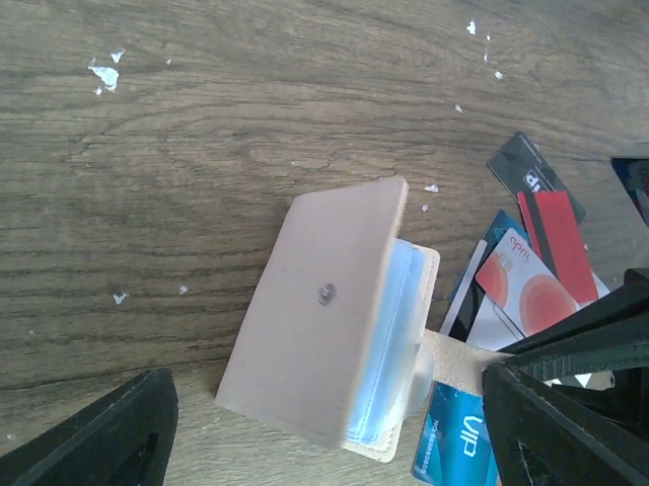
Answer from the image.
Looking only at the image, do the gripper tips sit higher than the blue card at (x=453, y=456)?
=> yes
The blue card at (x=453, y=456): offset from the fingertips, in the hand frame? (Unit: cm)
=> right 6.7 centimetres, down 12.2 centimetres, forward 7.5 centimetres
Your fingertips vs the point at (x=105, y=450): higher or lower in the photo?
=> higher
